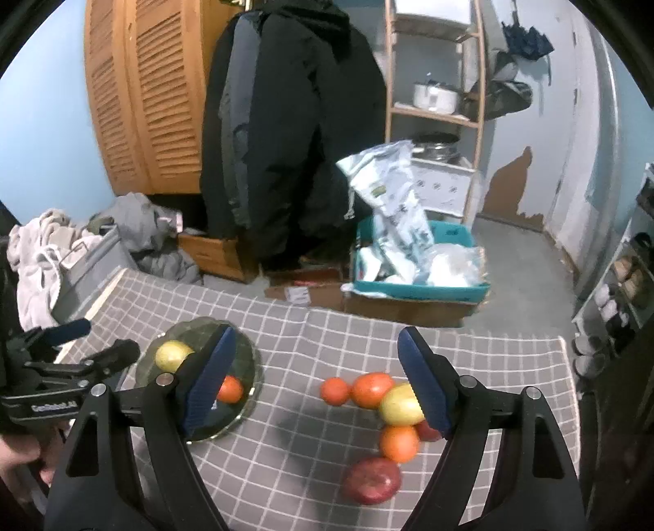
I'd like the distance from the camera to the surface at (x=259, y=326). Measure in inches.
The depth is 18.0 in.
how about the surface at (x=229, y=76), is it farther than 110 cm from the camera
No.
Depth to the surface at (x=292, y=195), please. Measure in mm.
Roughly 651 mm.
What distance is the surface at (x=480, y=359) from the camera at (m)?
The surface at (x=480, y=359) sits about 0.367 m away.
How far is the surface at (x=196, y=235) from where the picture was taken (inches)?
The depth is 39.3 in.
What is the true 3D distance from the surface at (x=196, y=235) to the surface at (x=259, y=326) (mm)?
About 720 mm, straight-line.
